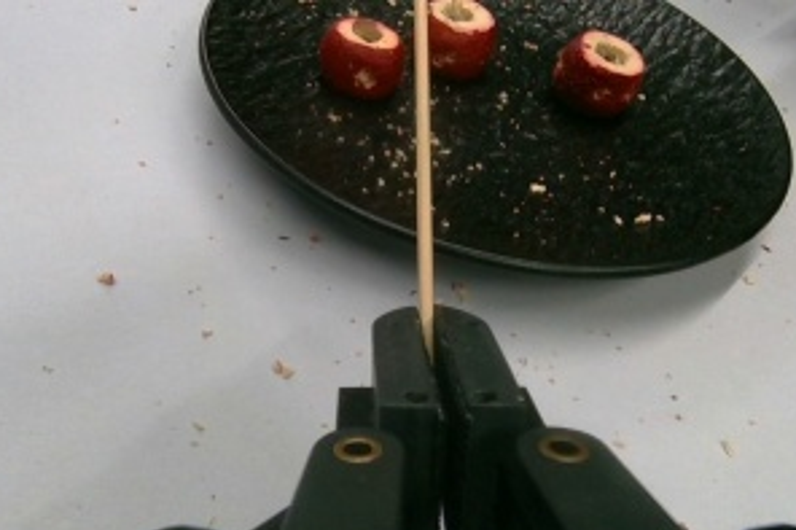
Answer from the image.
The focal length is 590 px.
One of the cored red fruits: how wide? (Unit: inches)

1.2

What's the depth to the cored red fruits? (Unit: inches)

8.0

